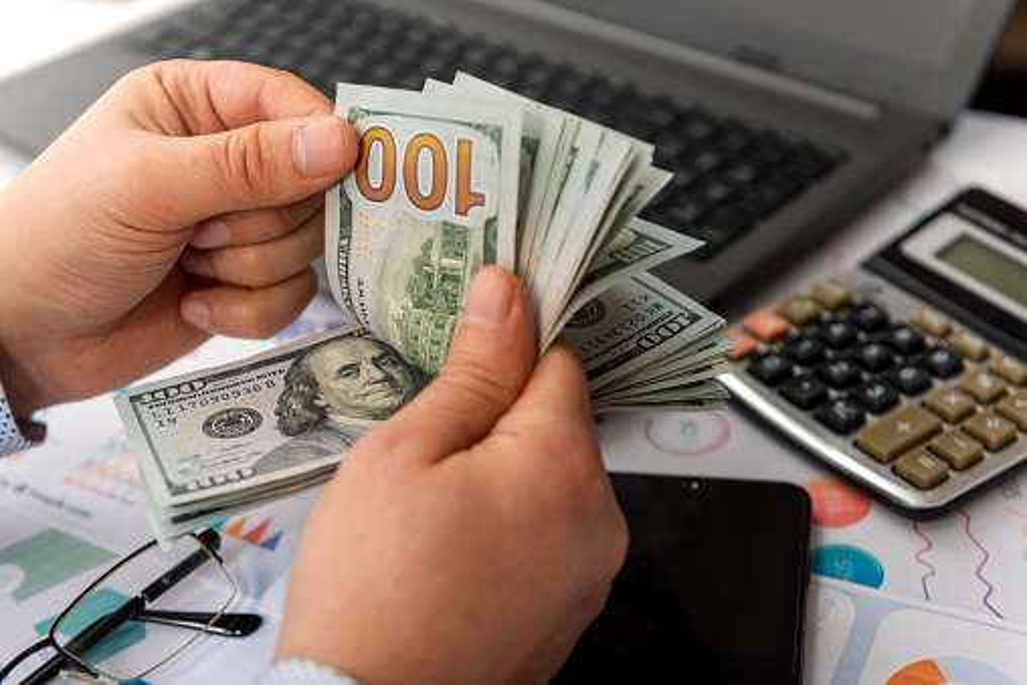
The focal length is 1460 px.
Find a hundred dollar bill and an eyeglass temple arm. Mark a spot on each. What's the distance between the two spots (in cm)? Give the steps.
Hundred dollar bill: pixel (261, 419), depth ≈ 44.9 cm
Eyeglass temple arm: pixel (205, 621), depth ≈ 45.2 cm
Gap in the image plane ≈ 6.5 cm
Depth gap = 45.2 − 44.9 = 0.3 cm
Total distance = √(gap in the image plane² + depth gap²) = √(6.5² + 0.3²) = 6.5 cm
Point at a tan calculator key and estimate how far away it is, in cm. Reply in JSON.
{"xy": [898, 433], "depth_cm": 47.7}
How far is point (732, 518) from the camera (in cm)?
46.9
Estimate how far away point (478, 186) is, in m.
0.415
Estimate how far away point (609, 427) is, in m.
0.520
